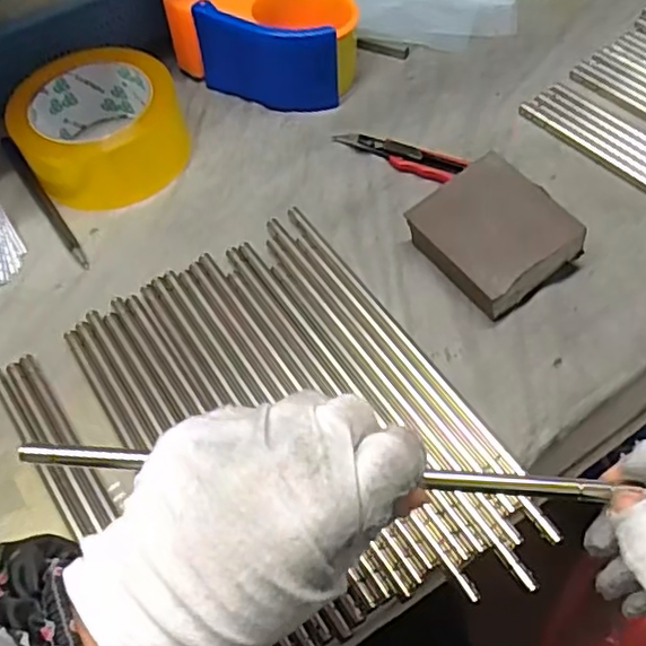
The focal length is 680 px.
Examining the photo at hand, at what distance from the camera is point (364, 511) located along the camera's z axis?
0.698 ft

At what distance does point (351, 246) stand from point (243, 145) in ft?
0.401

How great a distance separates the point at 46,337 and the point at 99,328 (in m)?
0.032

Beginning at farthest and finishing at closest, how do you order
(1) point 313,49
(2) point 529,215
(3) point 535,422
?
1. (1) point 313,49
2. (2) point 529,215
3. (3) point 535,422

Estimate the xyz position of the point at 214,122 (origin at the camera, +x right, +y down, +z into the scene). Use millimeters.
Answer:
(-78, -143, 500)

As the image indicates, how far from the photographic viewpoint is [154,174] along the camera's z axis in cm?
45.9

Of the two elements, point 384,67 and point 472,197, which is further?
point 384,67

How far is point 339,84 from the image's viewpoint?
1.645ft

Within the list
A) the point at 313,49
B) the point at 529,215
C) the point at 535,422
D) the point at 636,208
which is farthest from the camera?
the point at 313,49

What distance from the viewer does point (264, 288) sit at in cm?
41.2

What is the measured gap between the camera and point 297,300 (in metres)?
0.403

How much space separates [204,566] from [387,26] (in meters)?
0.471

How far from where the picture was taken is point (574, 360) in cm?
36.8

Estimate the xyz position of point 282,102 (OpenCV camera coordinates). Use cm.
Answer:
(-2.8, -15.8, 49.8)

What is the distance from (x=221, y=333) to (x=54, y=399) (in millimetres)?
98

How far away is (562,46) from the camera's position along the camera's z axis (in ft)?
1.671

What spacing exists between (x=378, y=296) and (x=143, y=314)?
13.8cm

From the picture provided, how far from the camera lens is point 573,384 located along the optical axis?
360 mm

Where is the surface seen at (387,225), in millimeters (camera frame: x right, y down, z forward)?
(41, -61, 429)

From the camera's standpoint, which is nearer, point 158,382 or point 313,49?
point 158,382

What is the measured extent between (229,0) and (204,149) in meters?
0.104

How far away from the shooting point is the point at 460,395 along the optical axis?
0.359m

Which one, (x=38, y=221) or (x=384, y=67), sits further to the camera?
(x=384, y=67)
